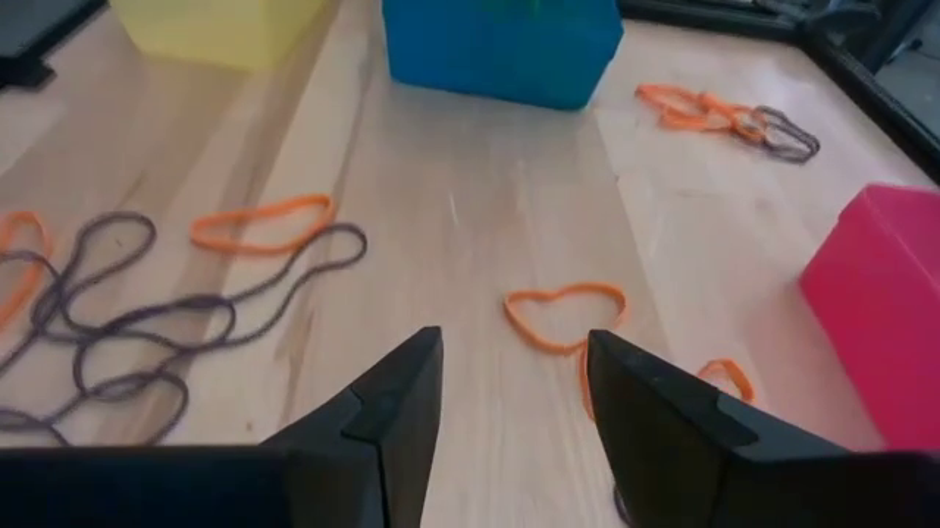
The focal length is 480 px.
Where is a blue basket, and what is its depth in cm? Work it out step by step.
Position in the image: (514, 50)
Edge pixels: (388, 55), (613, 55)
Apparent size = 613 − 388 = 225 px
Actual size ≈ 17.1 cm
Depth = focal length × actual size ÷ apparent size = 480 × 17.1 ÷ 225 = 36.5 cm
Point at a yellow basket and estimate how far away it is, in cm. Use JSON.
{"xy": [237, 34], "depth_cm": 34.5}
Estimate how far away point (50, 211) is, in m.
0.251
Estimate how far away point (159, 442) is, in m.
0.186
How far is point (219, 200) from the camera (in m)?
0.275
